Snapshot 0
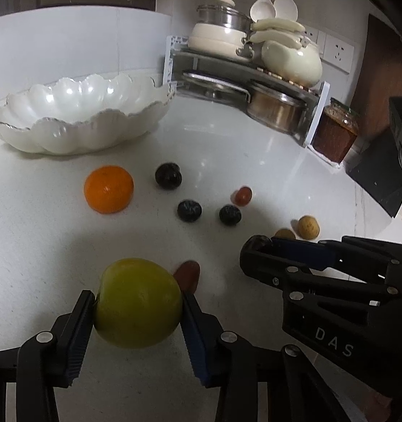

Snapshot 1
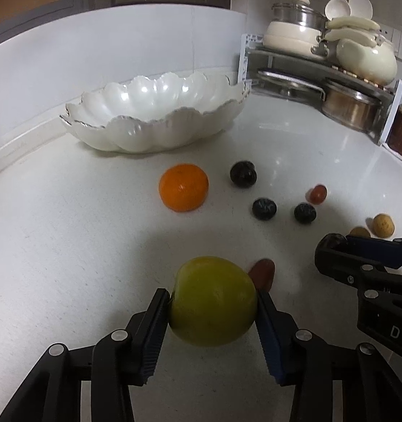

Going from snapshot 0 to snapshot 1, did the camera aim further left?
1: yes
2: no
1
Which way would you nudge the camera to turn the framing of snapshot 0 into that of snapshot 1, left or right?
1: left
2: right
1
